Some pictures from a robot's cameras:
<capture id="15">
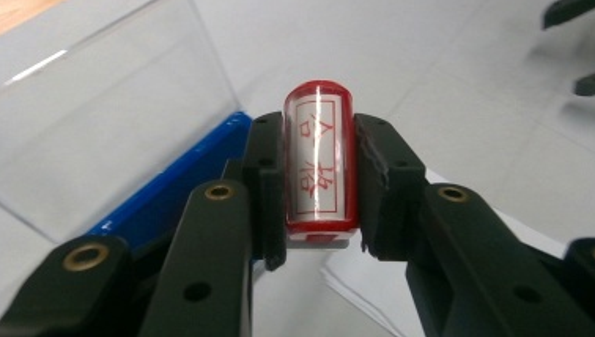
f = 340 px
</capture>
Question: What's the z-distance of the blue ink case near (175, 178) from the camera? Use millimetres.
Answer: 210 millimeters

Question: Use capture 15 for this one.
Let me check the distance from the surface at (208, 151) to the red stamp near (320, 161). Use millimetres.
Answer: 136 millimeters

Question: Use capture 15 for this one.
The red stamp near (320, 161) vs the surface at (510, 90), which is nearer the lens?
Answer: the red stamp near (320, 161)

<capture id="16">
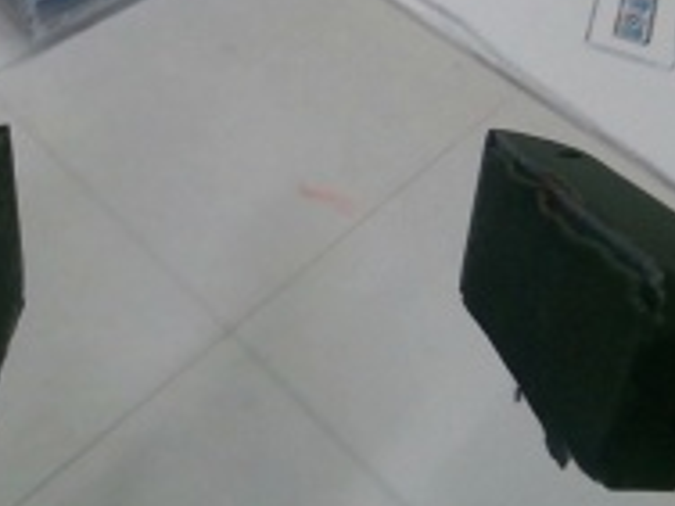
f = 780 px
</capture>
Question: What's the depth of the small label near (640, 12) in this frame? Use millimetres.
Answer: 236 millimeters

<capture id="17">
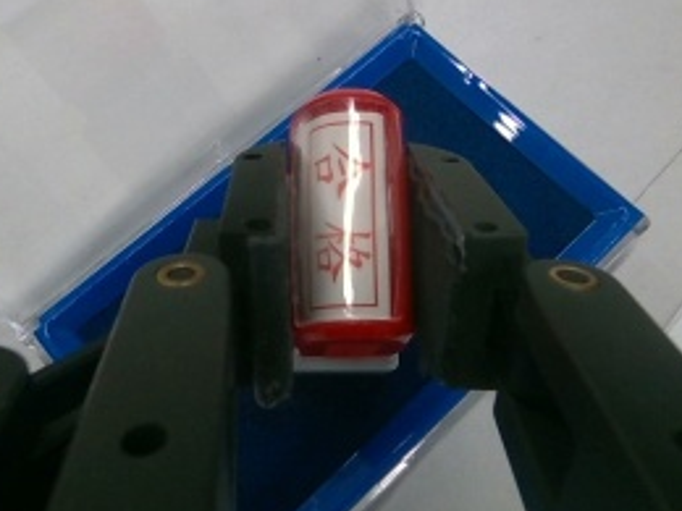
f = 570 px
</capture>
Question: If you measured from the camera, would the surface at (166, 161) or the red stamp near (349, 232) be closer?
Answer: the red stamp near (349, 232)

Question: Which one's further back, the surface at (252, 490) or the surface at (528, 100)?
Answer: the surface at (528, 100)

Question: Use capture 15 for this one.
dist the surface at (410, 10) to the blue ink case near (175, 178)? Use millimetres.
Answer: 263 millimeters

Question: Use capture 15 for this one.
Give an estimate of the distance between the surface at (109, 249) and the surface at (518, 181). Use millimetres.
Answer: 257 millimeters

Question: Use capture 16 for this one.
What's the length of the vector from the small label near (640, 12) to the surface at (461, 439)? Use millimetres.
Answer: 141 millimeters

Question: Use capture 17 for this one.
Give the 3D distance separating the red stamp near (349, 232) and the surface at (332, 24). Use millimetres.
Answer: 107 millimeters

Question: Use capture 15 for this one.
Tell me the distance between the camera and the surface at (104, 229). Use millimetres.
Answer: 191 millimeters

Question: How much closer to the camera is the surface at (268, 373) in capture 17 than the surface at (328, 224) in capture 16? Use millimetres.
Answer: 91 millimeters

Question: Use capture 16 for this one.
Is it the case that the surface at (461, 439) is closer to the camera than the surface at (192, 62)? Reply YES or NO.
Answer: YES

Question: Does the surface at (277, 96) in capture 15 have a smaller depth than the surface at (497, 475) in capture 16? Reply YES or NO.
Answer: NO

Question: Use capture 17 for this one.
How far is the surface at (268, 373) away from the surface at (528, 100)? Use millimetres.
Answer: 126 millimeters

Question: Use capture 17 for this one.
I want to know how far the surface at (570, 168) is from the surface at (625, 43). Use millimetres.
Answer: 61 millimeters

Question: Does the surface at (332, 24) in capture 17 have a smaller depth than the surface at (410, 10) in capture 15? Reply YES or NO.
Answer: YES

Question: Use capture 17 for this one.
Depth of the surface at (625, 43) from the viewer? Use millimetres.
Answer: 180 millimeters

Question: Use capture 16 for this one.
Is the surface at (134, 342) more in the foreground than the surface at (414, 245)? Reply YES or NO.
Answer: YES

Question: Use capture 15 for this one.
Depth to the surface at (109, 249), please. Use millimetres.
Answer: 63 millimeters

